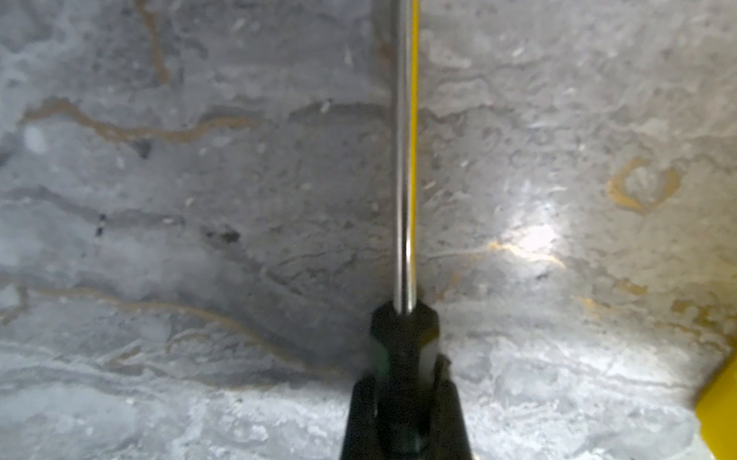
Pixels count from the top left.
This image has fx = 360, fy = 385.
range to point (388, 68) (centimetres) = 6.6
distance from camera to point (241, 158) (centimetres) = 7.7
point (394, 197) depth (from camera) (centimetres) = 7.6
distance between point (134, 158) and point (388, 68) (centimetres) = 5.6
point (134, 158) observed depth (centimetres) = 8.0
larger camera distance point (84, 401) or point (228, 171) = point (84, 401)
